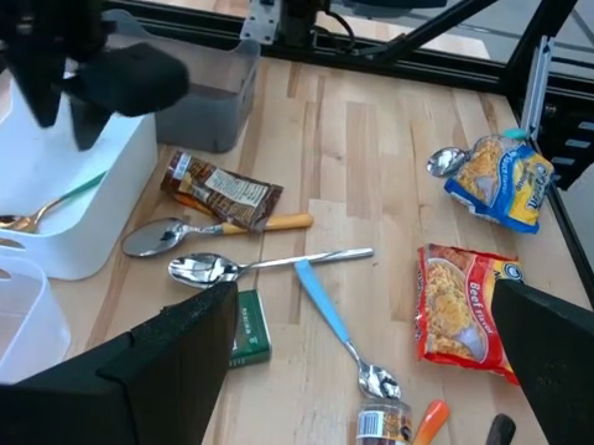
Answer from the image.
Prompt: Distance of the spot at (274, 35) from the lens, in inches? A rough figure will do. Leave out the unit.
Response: 25

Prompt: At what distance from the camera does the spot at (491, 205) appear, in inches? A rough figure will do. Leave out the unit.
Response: 18

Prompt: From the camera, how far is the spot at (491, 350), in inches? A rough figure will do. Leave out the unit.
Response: 13

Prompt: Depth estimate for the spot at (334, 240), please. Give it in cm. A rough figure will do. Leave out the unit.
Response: 43

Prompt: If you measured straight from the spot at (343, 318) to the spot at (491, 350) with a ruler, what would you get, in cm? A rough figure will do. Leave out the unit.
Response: 13

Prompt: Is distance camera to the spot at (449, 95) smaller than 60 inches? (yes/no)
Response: Yes.

